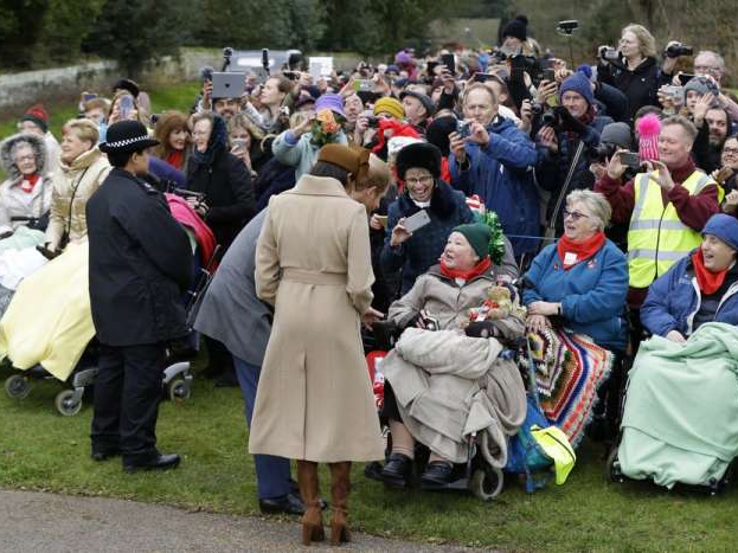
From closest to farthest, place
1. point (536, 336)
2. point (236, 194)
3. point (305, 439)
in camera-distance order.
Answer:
1. point (305, 439)
2. point (536, 336)
3. point (236, 194)

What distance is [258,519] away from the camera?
266 inches

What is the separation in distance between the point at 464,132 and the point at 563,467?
282 centimetres

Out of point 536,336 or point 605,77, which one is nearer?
point 536,336

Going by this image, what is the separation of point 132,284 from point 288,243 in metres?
1.57

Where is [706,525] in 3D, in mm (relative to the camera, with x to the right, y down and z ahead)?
(1824, 1344, 6537)

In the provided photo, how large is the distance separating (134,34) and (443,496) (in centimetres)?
3341

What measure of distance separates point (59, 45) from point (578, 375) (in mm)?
29882

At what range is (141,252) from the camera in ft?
24.5

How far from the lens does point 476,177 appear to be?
9.24 m

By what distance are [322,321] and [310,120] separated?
3.53m

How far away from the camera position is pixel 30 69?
3263 cm

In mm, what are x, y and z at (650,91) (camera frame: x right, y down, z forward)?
(2580, -1691, 11077)

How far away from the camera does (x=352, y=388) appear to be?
6.27 meters

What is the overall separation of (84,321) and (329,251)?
10.9ft

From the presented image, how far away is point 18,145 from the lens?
10737mm

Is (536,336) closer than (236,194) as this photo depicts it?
Yes

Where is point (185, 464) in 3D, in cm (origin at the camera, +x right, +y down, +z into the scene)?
(-117, 120, 773)

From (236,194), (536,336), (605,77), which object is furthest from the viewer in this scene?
(605,77)

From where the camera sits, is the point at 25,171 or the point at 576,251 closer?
the point at 576,251

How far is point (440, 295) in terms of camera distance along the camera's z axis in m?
7.50

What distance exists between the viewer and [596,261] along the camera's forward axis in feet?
25.5

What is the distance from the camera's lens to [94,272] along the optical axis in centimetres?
749
